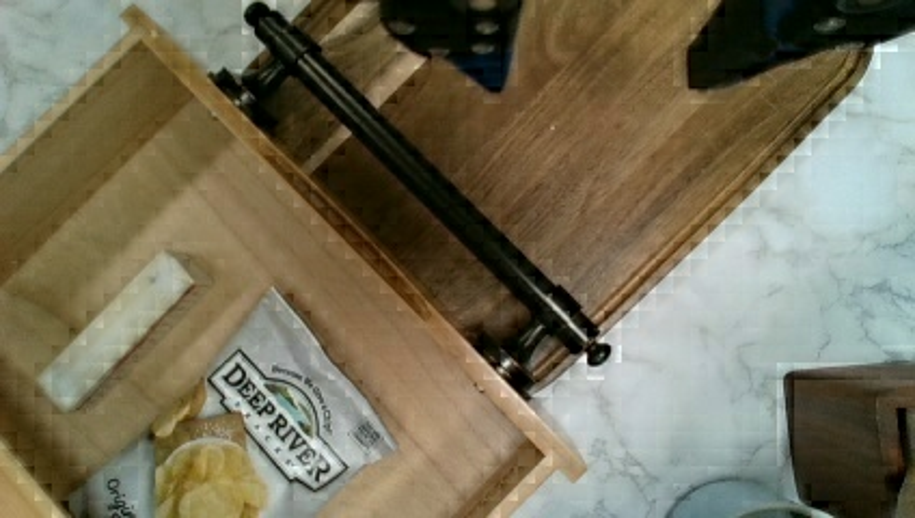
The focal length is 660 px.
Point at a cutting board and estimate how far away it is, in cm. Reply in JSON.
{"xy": [605, 184], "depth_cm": 46.3}
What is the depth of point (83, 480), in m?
0.440
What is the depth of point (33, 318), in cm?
45.9
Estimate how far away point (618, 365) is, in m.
0.465
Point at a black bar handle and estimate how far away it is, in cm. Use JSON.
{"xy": [421, 180], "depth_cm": 39.7}
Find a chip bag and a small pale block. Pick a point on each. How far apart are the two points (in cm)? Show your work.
Chip bag: pixel (270, 415), depth ≈ 41.4 cm
Small pale block: pixel (113, 329), depth ≈ 41.8 cm
Difference in the image plane ≈ 11.3 cm
Depth difference = 41.8 − 41.4 = 0.4 cm
Total distance = √(difference in the image plane² + depth difference²) = √(11.3² + 0.4²) = 11.3 cm
